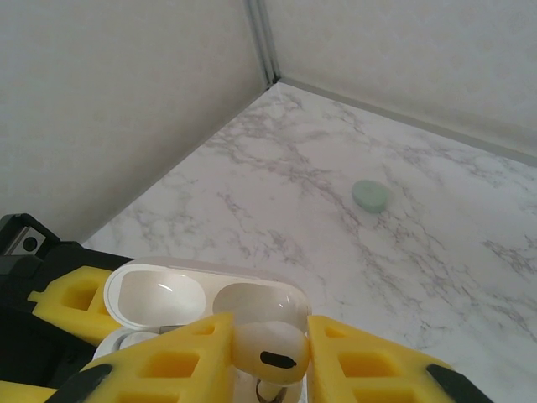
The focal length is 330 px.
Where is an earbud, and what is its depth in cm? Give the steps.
Position in the image: (269, 350)
Opposite edges: (264, 381), (276, 321)
Apparent size = √((276 − 264)² + (381 − 321)²) = 61 px
Physical size ≈ 1.4 cm
Depth = focal length × physical size ÷ apparent size = 330 × 1.4 ÷ 61 = 7.6 cm
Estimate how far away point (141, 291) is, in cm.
9.5
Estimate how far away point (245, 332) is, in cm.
8.0
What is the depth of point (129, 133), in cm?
66.7
